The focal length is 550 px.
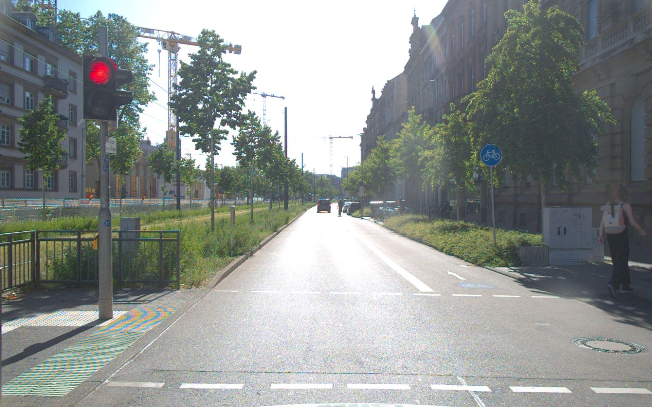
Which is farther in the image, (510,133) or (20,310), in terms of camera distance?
(510,133)

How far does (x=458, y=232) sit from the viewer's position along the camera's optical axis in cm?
1979

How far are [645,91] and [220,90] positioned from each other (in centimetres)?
1380

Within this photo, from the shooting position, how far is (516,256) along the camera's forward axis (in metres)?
14.4

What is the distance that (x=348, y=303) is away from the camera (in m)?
8.43

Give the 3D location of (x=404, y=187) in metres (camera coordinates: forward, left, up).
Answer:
(75.10, -10.05, 1.73)

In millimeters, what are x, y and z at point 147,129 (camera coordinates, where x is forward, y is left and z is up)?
(68527, 23013, 8444)

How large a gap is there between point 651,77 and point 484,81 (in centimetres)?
540

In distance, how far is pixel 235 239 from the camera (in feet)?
49.7

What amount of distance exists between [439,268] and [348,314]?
257 inches

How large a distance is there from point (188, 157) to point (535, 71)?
44514mm

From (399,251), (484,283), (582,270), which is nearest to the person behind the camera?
(484,283)

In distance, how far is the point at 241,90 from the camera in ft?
55.0

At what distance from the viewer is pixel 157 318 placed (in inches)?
277

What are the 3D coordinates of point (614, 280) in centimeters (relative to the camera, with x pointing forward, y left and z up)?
(934, -483, -131)

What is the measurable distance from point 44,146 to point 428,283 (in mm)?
21844

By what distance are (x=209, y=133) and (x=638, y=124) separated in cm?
1462

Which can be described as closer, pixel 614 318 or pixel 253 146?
pixel 614 318

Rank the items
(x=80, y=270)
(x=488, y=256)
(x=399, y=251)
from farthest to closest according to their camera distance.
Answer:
(x=399, y=251)
(x=488, y=256)
(x=80, y=270)

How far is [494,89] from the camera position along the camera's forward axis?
651 inches

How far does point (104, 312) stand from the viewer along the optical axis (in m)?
7.44

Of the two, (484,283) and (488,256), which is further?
(488,256)

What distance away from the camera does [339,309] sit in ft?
25.8
